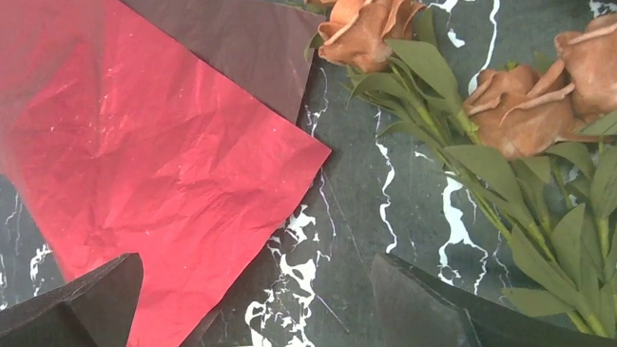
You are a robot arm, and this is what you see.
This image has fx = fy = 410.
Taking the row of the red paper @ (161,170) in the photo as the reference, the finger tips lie below it.
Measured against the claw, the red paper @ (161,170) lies left.
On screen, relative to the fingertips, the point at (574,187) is higher.
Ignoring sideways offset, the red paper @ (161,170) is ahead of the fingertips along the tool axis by 151 mm.
